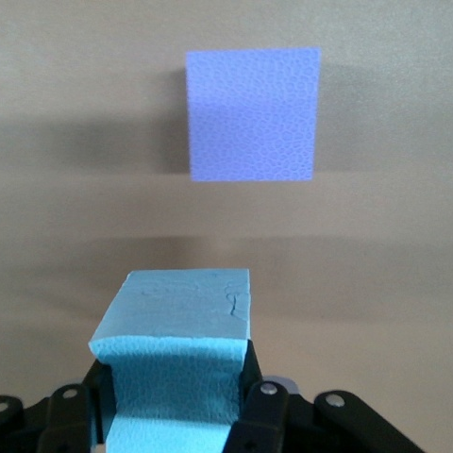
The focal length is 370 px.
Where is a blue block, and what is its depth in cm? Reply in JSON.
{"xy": [252, 98], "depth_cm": 16.2}
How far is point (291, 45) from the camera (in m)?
0.205
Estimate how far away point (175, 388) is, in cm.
14.0
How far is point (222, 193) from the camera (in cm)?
23.8
